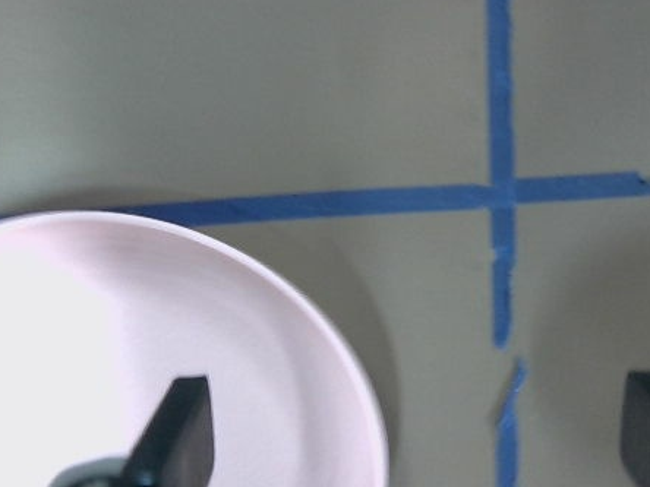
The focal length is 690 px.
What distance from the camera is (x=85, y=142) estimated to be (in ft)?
0.817

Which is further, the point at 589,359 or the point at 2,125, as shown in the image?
the point at 589,359

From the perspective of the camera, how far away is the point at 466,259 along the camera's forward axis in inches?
10.26

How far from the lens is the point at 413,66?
243mm

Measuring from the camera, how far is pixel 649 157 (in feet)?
0.826

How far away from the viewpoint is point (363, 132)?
0.249 m

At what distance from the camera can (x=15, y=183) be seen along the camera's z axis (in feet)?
0.829

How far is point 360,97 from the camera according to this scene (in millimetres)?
246

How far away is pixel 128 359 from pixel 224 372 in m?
0.036

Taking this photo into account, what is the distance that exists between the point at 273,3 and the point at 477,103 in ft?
0.266

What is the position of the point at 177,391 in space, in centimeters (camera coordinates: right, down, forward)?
(-2.9, 2.9, 13.9)

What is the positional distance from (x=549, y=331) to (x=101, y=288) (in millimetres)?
172

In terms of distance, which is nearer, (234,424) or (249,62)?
(249,62)

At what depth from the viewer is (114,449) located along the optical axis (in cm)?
27.4

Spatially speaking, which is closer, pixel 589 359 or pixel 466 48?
pixel 466 48

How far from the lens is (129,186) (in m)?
0.253

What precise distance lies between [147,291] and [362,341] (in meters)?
0.083

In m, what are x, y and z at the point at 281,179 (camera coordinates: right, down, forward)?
(-0.016, -0.024, 0.253)

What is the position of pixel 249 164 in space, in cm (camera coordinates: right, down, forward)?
(-2.7, -2.9, 25.1)

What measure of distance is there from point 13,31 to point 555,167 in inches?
7.82

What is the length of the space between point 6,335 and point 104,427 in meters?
0.050
